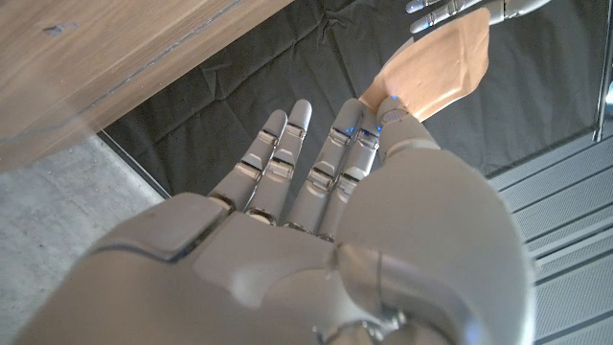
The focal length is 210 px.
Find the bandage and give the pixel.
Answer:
[442, 65]

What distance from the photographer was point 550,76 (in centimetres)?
73.2

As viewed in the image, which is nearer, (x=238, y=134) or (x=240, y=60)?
(x=240, y=60)

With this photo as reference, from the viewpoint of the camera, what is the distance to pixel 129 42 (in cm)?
27.3

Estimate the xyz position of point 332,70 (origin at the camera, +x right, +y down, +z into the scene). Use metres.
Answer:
(0.073, -0.326, 0.686)

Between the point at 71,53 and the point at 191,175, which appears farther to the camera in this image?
the point at 191,175

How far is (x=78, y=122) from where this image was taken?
0.45 metres

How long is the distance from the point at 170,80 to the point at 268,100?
27.7cm

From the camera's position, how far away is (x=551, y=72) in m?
0.73

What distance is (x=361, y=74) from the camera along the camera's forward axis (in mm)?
697

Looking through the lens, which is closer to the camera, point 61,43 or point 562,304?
point 61,43

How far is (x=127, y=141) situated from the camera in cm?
72.3

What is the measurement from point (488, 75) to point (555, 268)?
1.14 metres

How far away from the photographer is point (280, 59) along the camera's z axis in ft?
2.18

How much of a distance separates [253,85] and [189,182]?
41.7cm

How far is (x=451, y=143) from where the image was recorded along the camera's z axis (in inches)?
31.83

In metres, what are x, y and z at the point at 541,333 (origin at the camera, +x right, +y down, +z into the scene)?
(1.129, 0.690, 1.039)

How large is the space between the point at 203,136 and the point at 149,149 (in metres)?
0.19
